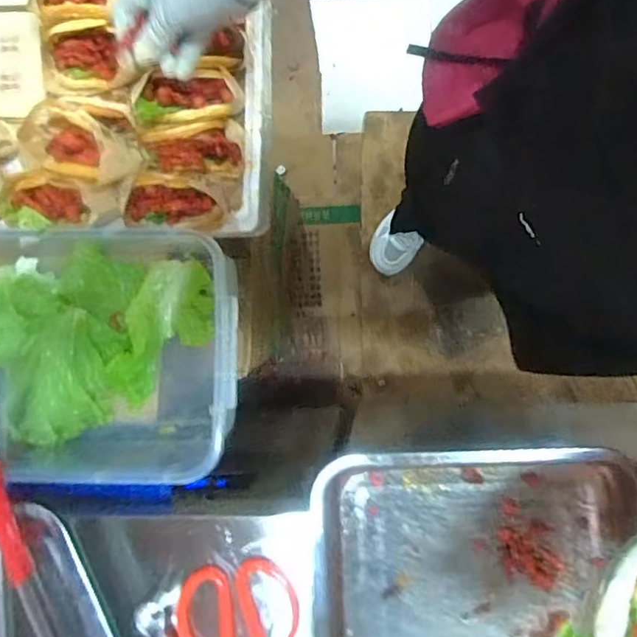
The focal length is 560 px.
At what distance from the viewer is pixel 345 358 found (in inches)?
54.15

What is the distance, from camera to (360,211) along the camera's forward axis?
4.455 ft

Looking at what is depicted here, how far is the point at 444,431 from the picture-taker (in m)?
1.309

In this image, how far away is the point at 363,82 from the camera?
133.5cm

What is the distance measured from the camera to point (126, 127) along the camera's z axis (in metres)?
0.668

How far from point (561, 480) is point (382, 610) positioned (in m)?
0.206

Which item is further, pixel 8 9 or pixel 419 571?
pixel 8 9

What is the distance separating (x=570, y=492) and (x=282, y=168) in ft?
3.336

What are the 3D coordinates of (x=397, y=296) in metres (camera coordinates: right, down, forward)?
(0.201, -0.060, 1.384)

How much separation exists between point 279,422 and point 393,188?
612 millimetres

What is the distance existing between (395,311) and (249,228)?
31.60 inches

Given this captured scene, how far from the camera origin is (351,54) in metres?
1.332

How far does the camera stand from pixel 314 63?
4.362ft

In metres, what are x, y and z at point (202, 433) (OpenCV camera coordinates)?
(-0.135, 0.133, 0.709)

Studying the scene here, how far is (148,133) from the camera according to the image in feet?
1.912

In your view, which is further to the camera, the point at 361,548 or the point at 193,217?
the point at 193,217

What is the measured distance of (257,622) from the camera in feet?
1.861

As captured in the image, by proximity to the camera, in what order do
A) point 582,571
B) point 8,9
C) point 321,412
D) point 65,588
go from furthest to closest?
point 321,412, point 8,9, point 65,588, point 582,571

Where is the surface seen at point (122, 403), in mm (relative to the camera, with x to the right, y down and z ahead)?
(-231, 97, 710)

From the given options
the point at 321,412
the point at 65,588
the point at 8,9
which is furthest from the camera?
the point at 321,412

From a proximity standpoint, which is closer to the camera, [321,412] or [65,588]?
[65,588]

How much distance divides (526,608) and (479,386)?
82.8 cm

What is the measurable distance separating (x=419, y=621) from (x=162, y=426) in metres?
0.358
